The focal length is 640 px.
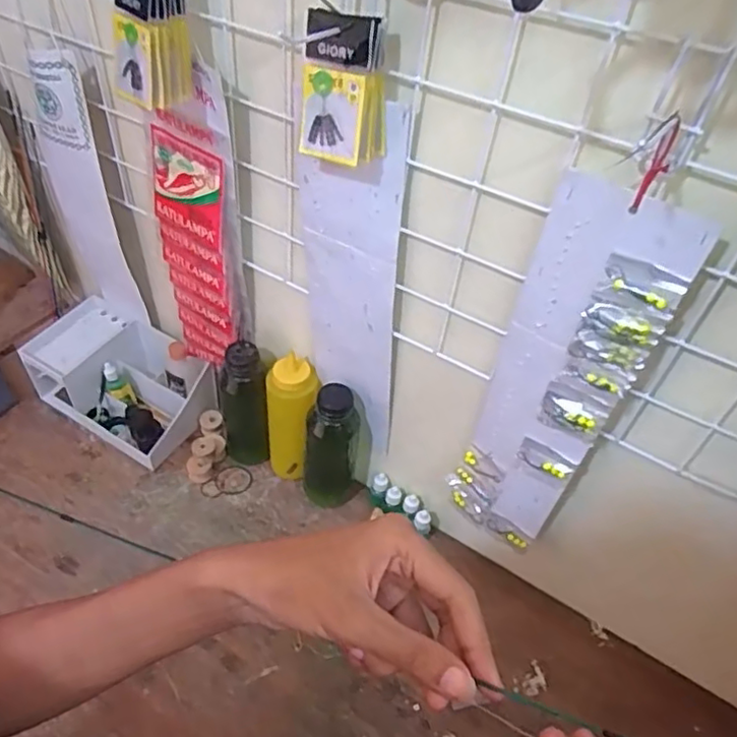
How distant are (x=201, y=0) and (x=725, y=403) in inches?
20.05

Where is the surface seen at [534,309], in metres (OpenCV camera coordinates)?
(0.124, -0.044, 0.521)

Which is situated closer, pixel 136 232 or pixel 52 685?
pixel 52 685

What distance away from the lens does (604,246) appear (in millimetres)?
453

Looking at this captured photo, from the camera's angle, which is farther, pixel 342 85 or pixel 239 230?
pixel 239 230

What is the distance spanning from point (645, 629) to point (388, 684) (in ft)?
0.91

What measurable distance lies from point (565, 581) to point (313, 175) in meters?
0.51

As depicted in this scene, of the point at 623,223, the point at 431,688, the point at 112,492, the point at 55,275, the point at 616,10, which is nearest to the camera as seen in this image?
the point at 431,688

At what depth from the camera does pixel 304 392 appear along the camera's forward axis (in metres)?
0.73

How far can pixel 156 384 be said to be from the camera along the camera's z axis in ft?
2.82

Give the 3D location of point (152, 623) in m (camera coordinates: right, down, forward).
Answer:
(-0.120, 0.141, 0.335)

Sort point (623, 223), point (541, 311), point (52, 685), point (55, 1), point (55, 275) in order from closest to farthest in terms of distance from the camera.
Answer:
point (52, 685) → point (623, 223) → point (541, 311) → point (55, 1) → point (55, 275)

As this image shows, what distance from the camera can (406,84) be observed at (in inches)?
18.94

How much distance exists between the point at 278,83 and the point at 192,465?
1.542 ft

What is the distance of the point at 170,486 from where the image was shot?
82.2cm

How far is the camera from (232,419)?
0.79 metres

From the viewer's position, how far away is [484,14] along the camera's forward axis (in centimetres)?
43.4

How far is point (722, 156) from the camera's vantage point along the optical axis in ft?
1.36

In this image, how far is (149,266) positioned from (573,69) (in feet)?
2.00

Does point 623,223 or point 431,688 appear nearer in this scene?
point 431,688

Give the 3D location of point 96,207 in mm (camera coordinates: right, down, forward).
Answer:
(-356, -208, 817)

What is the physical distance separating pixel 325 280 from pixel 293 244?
1.90 inches

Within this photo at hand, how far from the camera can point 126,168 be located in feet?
2.30
